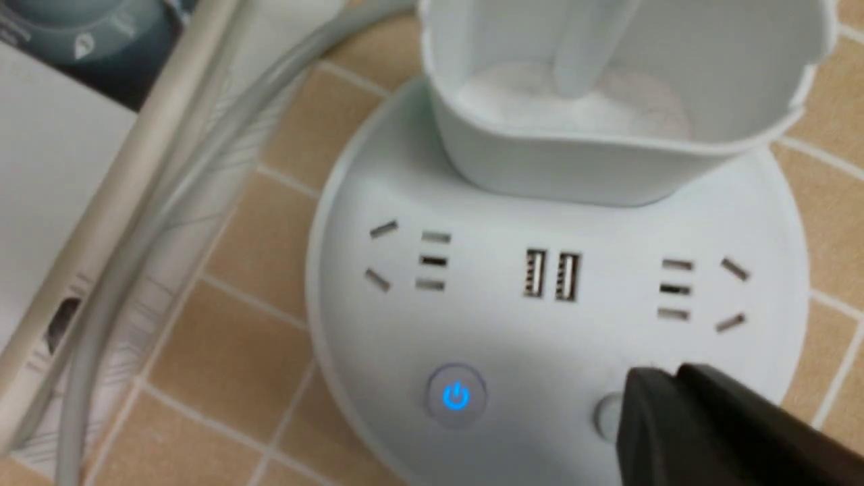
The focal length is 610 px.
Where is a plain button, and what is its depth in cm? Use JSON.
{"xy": [607, 415], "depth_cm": 15.2}
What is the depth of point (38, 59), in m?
0.160
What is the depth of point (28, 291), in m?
0.155
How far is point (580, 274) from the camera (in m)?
0.155
